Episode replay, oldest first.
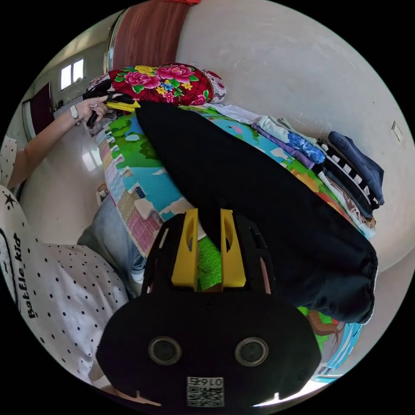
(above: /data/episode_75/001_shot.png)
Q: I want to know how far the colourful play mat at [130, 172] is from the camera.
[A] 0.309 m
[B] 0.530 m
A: [A] 0.309 m
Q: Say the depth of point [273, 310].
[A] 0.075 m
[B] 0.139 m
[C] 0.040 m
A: [C] 0.040 m
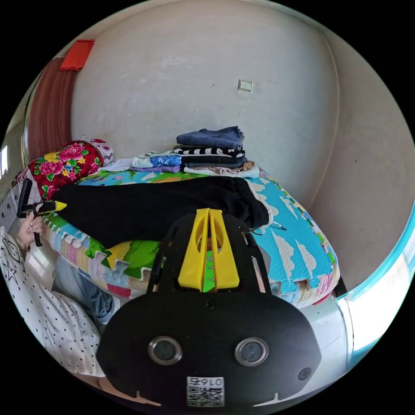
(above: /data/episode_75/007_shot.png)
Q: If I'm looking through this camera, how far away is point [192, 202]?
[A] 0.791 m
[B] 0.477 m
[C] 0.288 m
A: [B] 0.477 m
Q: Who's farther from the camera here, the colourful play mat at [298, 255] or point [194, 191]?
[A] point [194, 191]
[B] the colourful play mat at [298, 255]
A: [A] point [194, 191]
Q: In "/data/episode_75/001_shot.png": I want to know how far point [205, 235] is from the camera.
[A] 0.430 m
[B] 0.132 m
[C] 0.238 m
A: [C] 0.238 m
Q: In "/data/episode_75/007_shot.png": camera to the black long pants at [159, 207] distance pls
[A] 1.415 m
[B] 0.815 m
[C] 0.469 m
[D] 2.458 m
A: [C] 0.469 m
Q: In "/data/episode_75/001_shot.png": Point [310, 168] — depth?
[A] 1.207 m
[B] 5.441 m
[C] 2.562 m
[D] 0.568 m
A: [D] 0.568 m
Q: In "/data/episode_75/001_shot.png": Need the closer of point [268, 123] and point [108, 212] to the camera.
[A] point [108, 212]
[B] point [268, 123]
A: [A] point [108, 212]
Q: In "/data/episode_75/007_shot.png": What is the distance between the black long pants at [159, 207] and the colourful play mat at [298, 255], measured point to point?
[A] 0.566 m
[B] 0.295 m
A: [A] 0.566 m
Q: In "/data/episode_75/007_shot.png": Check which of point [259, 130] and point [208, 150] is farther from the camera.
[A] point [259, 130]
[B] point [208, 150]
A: [A] point [259, 130]
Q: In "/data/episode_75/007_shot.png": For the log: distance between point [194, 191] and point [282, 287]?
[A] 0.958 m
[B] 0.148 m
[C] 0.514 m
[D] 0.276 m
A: [C] 0.514 m
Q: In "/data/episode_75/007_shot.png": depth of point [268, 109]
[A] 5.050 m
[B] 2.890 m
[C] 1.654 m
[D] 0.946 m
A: [D] 0.946 m
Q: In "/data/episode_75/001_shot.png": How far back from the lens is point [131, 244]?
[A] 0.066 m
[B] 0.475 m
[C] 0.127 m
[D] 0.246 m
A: [B] 0.475 m
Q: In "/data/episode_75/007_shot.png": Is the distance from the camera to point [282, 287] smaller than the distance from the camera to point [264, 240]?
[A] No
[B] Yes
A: [B] Yes
